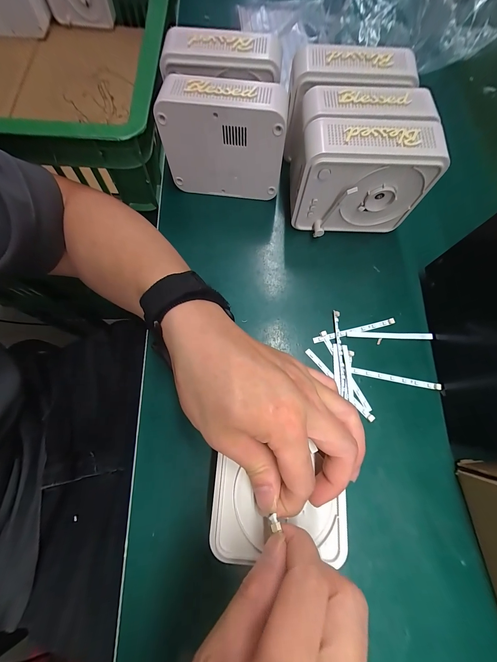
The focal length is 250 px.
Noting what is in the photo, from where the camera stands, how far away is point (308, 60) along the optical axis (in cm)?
24.6

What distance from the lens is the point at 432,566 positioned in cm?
20.0

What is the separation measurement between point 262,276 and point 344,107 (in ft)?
0.55

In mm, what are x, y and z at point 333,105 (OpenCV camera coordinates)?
(77, -204, 226)

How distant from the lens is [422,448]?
229 mm

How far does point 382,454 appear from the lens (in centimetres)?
22.8

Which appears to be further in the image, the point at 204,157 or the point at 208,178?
the point at 208,178

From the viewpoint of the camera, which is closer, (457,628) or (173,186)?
(457,628)

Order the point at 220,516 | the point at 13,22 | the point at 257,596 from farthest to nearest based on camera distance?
the point at 13,22 → the point at 220,516 → the point at 257,596

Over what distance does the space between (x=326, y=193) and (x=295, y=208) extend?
0.04 meters

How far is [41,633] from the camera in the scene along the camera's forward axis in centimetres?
28.8

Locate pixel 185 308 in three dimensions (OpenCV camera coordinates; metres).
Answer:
(-0.042, -0.015, 0.165)

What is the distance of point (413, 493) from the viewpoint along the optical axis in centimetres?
21.6

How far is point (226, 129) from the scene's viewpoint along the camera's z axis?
0.24m

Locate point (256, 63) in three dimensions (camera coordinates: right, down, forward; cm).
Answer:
(0.8, -25.6, 23.8)

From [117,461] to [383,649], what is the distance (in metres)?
0.32

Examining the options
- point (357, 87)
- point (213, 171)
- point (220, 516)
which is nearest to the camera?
point (220, 516)

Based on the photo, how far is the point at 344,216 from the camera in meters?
0.27

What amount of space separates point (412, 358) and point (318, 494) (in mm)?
168

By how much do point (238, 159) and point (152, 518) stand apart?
35.9 cm

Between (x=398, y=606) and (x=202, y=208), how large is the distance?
444 mm

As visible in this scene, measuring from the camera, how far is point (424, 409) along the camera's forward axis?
9.51 inches
